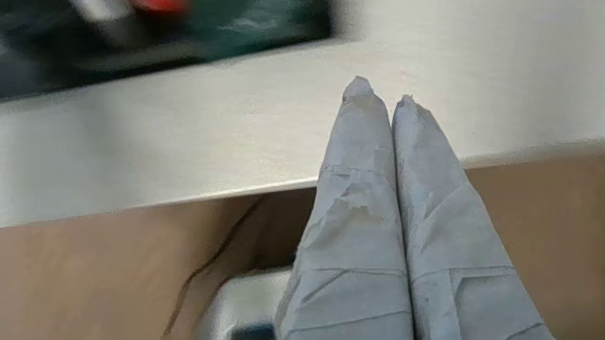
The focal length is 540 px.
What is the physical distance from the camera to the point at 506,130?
0.389 metres

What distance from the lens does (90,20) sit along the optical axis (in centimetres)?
40.7

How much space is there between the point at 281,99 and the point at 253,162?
0.053 metres

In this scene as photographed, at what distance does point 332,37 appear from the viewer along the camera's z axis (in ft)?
1.326

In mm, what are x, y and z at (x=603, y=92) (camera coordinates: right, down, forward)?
(219, -56, 375)

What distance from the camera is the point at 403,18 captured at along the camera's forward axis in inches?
15.53

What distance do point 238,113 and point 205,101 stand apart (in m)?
0.028

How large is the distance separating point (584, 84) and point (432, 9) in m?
0.123

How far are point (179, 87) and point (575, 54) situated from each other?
29.7 cm

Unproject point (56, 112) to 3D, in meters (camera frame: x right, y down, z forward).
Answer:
(-0.194, -0.046, 0.444)

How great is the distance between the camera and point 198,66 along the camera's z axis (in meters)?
0.423

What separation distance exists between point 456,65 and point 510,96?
4.6 cm

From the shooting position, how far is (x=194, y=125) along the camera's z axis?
16.85 inches

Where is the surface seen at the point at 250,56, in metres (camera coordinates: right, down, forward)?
(-0.039, -0.087, 0.415)

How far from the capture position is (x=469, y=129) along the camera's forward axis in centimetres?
39.4

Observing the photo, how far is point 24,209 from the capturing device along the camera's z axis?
45.6 centimetres

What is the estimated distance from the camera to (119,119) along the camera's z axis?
43.7 centimetres

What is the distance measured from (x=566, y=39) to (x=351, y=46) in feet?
0.513
